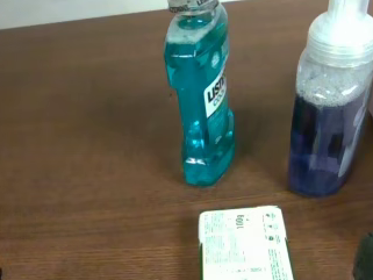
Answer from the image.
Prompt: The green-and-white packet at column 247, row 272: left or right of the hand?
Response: Right.

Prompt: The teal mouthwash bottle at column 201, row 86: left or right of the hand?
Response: Right.

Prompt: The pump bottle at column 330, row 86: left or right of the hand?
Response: Right.

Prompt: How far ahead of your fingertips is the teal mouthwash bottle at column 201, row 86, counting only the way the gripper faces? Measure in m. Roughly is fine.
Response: Roughly 0.17 m.

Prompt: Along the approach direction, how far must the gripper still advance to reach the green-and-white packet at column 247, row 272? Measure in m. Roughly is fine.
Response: Roughly 0.10 m.

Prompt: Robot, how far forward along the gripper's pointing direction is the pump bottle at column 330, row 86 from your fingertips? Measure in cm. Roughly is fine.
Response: Roughly 15 cm.

